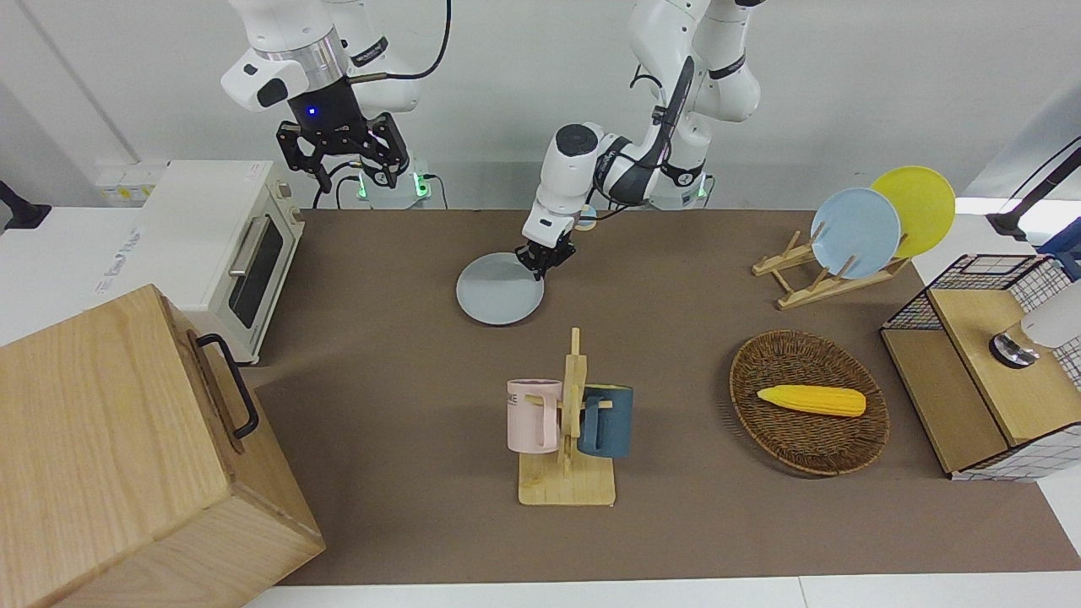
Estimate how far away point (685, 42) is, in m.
0.837
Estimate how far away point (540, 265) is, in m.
1.066
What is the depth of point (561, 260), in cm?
107.6
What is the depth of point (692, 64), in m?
0.847
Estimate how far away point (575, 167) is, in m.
0.835
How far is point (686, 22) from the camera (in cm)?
82.3
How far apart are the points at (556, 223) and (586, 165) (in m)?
0.124
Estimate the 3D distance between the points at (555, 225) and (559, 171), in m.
0.105
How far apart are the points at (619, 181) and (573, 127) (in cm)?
12.3
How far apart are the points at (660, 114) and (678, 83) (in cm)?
5.5
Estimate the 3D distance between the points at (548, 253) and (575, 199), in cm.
17.6
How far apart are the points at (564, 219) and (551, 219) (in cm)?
2.3
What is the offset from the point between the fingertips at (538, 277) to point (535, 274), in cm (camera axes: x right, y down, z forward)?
-0.7, -0.4, -2.3
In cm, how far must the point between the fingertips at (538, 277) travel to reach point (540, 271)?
3.7
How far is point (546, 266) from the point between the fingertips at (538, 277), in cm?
5.1
